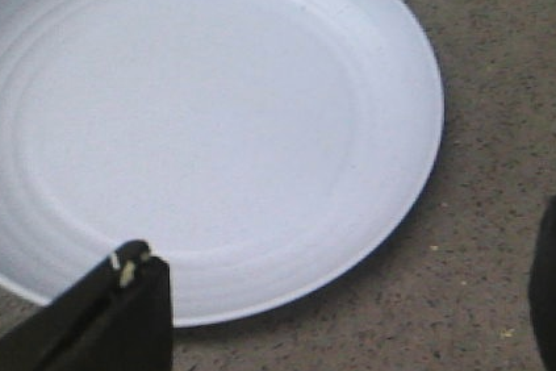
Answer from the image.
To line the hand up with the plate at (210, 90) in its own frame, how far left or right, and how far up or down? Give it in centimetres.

You'd move 7 cm to the left and 4 cm down.

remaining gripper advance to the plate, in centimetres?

Around 21 cm to go.

